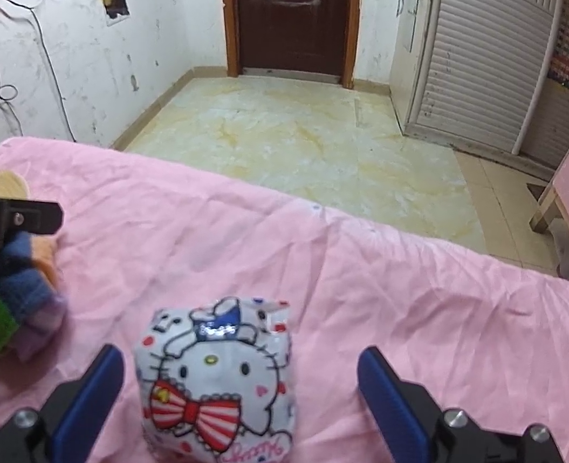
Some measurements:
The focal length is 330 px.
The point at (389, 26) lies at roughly 1.845 m from the camera.
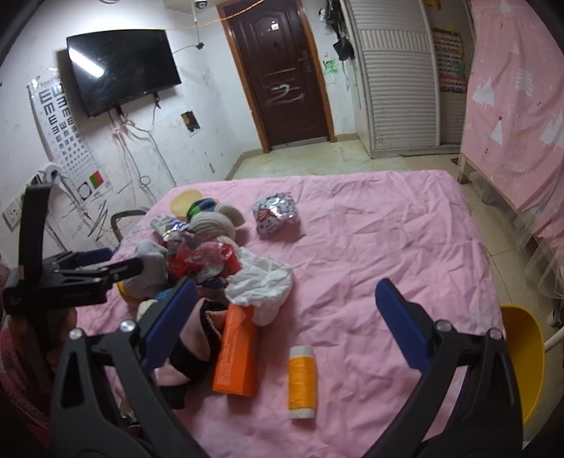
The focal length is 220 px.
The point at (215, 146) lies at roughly 2.039 m from the camera.
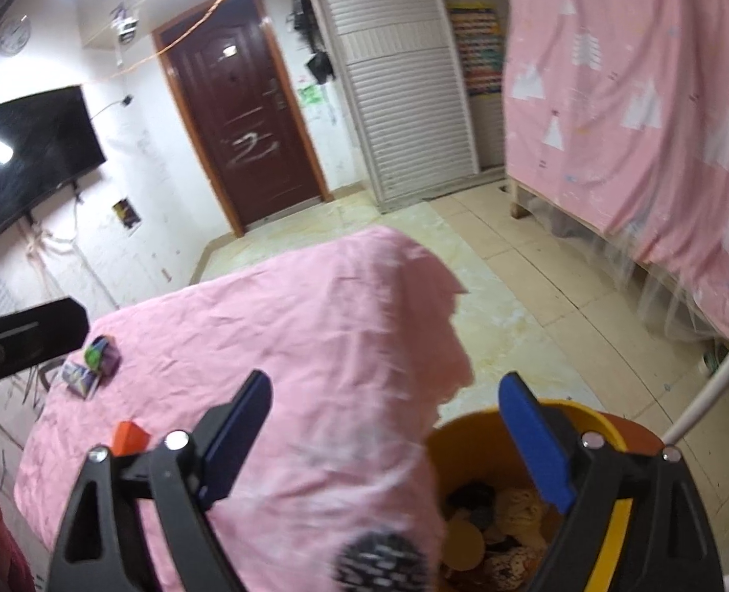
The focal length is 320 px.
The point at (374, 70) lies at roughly 1.510 m from the camera.
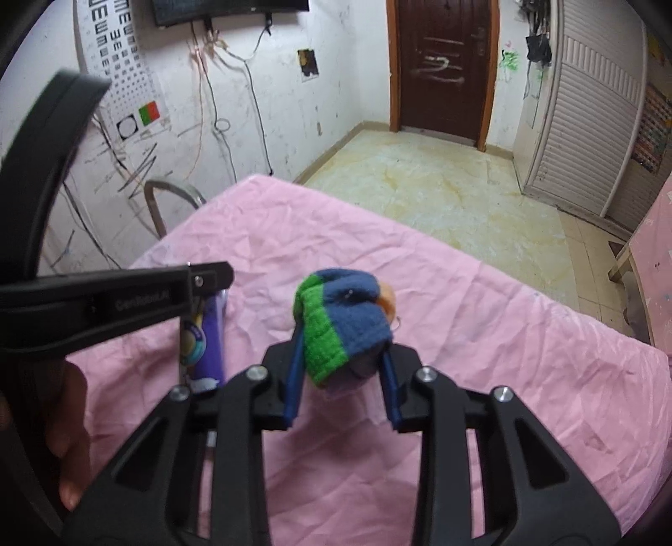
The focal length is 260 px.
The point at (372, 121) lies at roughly 2.219 m from the camera.
